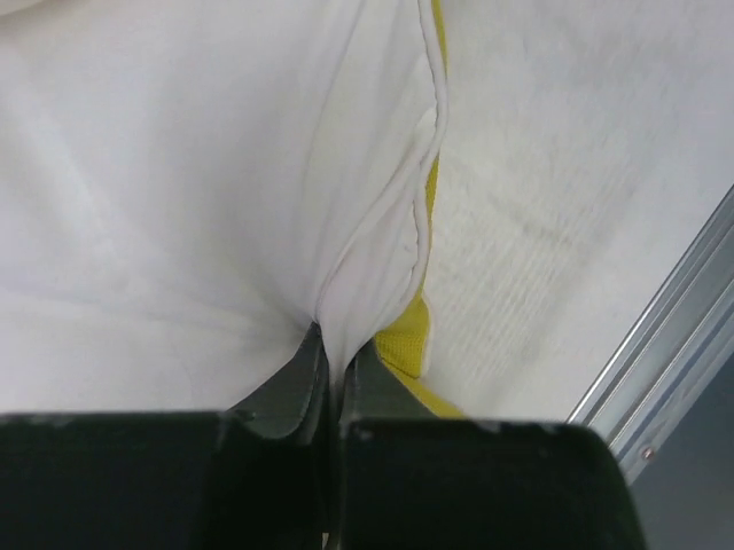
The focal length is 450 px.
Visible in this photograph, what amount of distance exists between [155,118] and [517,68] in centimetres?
16.8

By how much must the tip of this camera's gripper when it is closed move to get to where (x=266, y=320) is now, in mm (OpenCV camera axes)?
(-44, 3, 75)

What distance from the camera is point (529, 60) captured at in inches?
8.53

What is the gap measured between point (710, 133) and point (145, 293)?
315 mm

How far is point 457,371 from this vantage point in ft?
0.87

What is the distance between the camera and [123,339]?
21.0 centimetres

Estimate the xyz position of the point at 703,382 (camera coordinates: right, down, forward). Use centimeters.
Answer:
(24.0, 7.2, 31.5)

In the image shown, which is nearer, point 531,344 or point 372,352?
point 372,352

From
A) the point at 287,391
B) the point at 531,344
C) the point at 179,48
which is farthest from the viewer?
the point at 531,344

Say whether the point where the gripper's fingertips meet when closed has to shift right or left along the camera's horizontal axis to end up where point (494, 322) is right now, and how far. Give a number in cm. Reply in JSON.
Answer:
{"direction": "right", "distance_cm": 8.0}

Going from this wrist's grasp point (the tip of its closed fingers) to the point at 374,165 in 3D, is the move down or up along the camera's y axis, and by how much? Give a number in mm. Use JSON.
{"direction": "up", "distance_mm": 69}

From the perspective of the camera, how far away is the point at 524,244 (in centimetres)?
24.8

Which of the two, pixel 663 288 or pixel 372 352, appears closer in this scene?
pixel 372 352

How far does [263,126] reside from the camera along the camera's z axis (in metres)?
0.20

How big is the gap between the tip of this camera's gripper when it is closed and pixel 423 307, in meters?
0.10

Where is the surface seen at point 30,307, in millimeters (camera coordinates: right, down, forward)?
(-148, 12, 197)

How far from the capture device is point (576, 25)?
217 millimetres

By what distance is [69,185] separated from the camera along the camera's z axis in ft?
0.62

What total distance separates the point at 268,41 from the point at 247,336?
134 mm

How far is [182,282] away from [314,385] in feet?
0.47

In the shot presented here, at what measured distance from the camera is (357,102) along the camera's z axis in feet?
0.65

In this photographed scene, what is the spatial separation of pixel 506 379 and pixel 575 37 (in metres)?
0.19

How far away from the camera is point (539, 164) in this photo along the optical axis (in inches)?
9.26

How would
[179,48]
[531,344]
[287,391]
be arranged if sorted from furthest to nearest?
[531,344] → [179,48] → [287,391]

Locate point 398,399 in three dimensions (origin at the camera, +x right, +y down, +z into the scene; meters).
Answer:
(0.006, 0.022, 0.084)

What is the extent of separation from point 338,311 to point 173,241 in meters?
0.10

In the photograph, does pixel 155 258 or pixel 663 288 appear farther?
pixel 663 288
